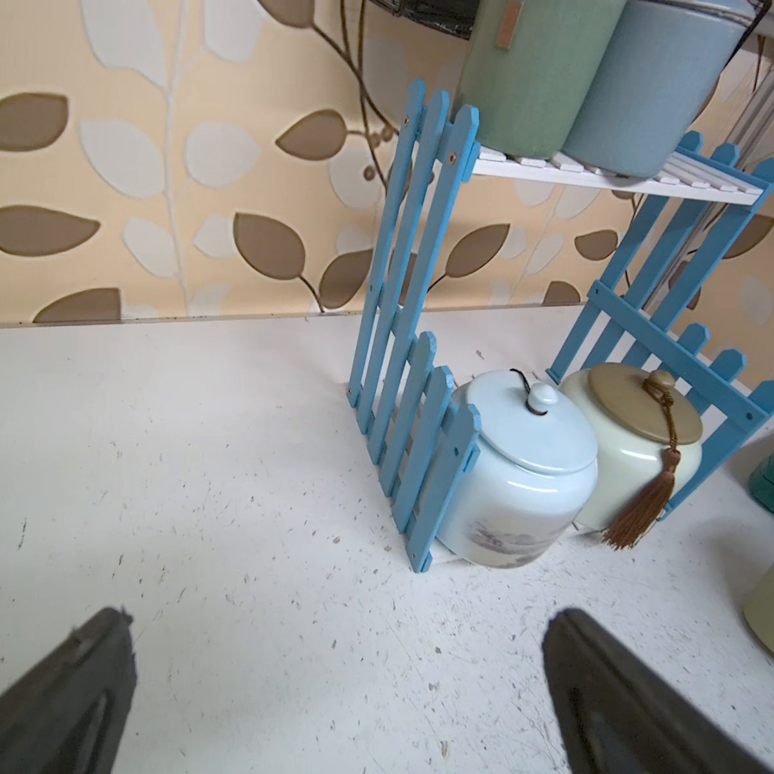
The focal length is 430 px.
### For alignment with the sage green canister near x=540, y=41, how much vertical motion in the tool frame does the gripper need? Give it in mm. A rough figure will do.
138 mm up.

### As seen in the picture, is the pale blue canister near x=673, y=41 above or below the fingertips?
Above.

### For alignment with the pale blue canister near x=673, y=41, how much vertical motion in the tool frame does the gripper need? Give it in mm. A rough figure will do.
141 mm up.

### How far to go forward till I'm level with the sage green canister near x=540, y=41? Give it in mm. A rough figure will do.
227 mm.

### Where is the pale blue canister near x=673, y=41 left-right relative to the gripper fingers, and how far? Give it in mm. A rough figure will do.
192 mm right.

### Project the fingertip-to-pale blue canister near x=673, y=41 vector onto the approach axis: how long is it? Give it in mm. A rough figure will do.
245 mm.

